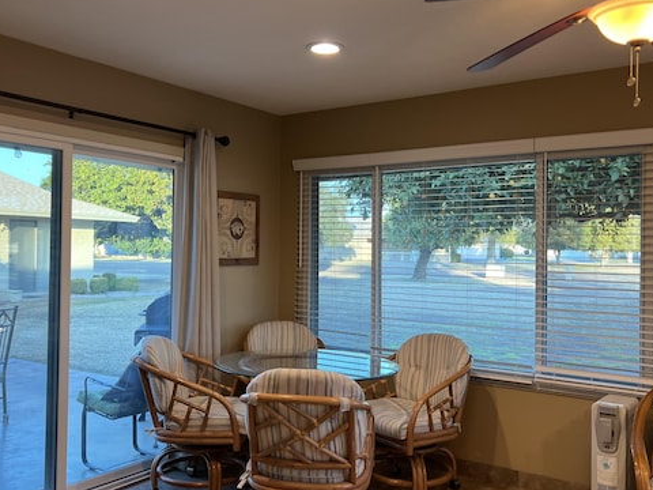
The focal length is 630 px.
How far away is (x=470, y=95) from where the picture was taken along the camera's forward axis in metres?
4.15

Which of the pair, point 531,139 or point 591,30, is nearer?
point 591,30

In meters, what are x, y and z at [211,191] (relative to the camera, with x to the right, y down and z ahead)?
(-0.77, -0.36, 4.16)

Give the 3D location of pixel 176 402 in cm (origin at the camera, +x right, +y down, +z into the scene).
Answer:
(-86, 90, 356)

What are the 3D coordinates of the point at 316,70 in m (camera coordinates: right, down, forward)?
(-0.06, -1.04, 3.72)

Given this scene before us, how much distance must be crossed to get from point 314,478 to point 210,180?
2.17 m

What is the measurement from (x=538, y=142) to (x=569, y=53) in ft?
2.06

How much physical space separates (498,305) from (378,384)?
3.16ft

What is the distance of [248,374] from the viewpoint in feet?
11.5

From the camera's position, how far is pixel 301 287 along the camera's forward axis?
16.1 ft

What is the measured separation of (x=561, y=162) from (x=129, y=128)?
262 cm

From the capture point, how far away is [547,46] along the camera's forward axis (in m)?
3.27

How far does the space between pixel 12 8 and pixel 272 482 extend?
239 centimetres

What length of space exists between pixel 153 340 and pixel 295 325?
124 centimetres

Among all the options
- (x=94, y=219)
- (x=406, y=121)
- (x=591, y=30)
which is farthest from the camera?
(x=406, y=121)

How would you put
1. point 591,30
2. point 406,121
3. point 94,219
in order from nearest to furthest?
point 591,30 → point 94,219 → point 406,121

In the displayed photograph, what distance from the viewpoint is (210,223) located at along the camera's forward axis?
413cm

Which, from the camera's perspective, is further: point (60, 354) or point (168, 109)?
point (168, 109)

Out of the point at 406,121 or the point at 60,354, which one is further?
the point at 406,121

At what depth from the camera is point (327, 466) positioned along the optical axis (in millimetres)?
2682

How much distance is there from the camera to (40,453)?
11.2ft

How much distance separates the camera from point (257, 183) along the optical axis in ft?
15.7

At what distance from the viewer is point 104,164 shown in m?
3.73
